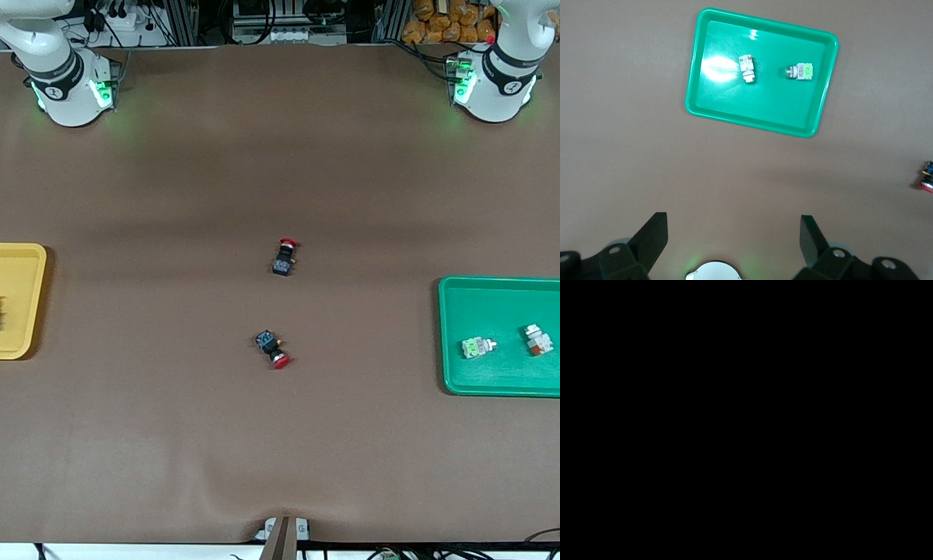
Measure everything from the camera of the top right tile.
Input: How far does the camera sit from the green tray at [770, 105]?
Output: 58.0 cm
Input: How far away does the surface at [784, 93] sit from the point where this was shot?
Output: 57.3 cm
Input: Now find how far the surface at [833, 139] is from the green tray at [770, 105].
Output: 19.0 cm
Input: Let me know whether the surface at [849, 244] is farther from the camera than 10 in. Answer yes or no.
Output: yes
